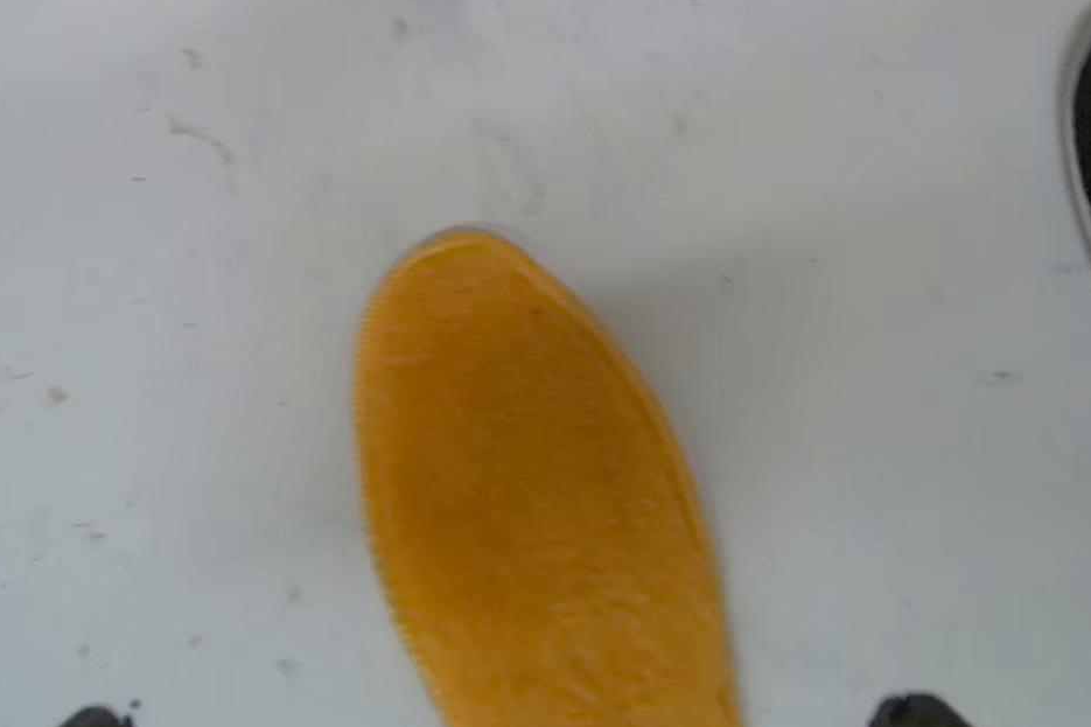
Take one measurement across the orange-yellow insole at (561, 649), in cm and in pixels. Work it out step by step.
Real size: about 7.2 cm
Edge pixels: (428, 687), (721, 604)
Size in pixels = sqrt((721 - 428)^2 + (687 - 604)^2) = 305 px
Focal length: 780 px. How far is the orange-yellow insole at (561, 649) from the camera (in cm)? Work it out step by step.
Depth = focal length * real size / size in pixels = 780 * 7.2 / 305 = 18.4 cm
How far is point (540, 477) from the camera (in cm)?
20.1
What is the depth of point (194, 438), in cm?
22.1
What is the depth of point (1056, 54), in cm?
22.8
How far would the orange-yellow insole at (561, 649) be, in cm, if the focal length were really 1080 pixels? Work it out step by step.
Depth = focal length * real size / size in pixels = 1080 * 7.2 / 305 = 25.5 cm
